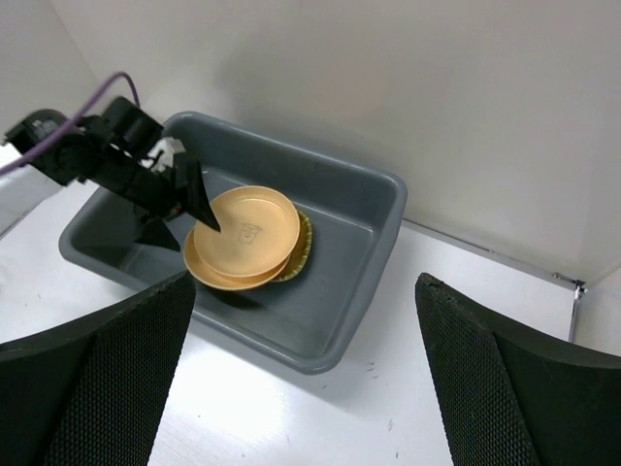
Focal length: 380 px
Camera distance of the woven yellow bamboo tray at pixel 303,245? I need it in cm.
Around 72.3 cm.
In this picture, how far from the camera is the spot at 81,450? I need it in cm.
Around 8.0 cm.
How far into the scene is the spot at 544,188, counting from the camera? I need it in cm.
Around 59.7 cm.
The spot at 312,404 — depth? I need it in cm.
Around 61.8 cm.
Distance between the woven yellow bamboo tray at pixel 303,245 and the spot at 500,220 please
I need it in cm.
Around 36.6 cm.
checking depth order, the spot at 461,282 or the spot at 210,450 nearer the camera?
The spot at 210,450.
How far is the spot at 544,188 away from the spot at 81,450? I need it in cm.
Around 66.7 cm.
